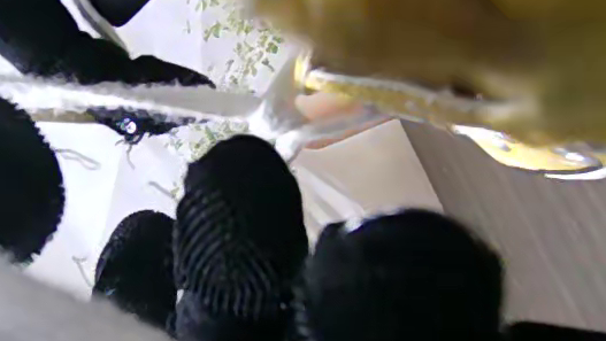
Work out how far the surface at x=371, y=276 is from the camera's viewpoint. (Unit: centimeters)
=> 6.9
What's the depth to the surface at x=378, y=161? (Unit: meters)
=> 0.550
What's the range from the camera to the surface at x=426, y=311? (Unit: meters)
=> 0.068
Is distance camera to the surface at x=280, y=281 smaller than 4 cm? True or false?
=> false
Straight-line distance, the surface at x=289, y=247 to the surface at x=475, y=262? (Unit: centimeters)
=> 3.1
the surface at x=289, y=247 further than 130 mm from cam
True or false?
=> false
